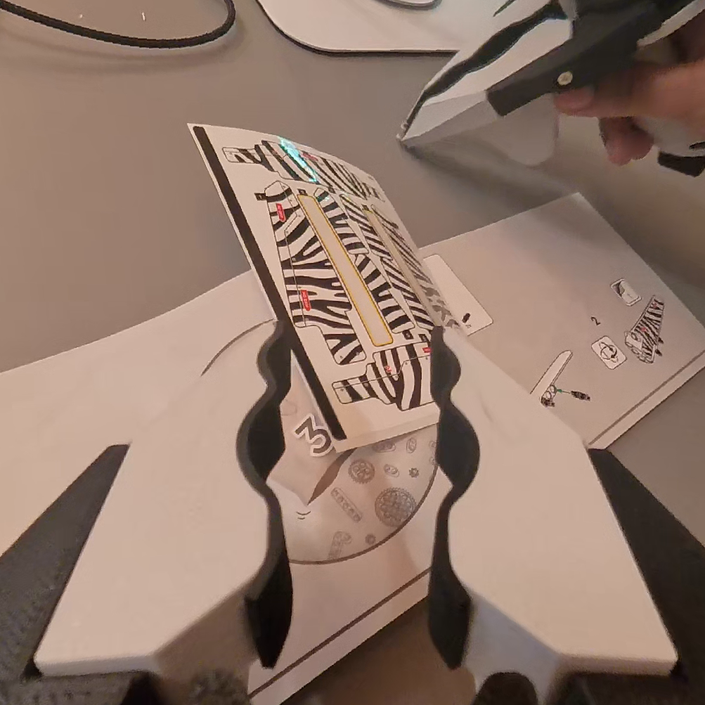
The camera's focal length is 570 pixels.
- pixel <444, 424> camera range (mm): 107
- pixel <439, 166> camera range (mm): 324
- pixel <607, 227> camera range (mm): 343
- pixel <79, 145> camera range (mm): 252
